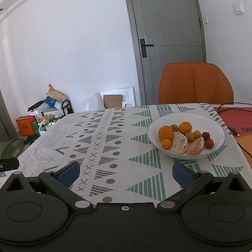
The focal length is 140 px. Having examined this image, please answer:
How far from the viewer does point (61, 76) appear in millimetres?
1830

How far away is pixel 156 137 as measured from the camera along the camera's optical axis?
1.200 feet

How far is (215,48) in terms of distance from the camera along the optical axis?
45.02 inches

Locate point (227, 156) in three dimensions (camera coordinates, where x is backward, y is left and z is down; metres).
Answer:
(-0.282, -0.246, 0.072)

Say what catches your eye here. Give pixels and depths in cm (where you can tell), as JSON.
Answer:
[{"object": "black cable", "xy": [247, 153]}, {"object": "orange chair", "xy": [195, 83], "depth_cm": 78.4}]

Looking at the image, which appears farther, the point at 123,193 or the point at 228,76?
the point at 228,76

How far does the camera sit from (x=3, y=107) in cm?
195.4

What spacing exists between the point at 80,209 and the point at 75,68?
78.85 inches

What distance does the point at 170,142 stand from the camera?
33.9cm

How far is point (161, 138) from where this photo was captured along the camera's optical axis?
36.1cm

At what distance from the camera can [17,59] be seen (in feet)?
5.714

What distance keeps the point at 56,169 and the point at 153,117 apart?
362 millimetres

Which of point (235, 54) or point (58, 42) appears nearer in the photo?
point (235, 54)

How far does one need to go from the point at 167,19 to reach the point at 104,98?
1295 mm

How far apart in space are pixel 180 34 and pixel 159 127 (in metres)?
1.558

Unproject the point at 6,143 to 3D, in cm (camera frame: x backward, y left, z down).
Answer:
(-214.1, 237.2, 32.5)

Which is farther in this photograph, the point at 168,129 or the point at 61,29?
the point at 61,29

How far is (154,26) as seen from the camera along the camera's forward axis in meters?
1.382
